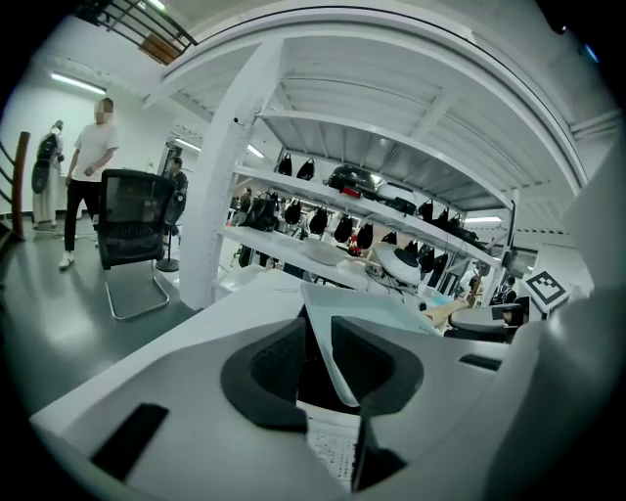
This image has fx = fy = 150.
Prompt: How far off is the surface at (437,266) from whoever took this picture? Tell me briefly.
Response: The surface at (437,266) has a depth from the camera of 121.0 centimeters.

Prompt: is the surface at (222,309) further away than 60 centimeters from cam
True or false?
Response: false

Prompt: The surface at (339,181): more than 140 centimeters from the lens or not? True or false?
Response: false

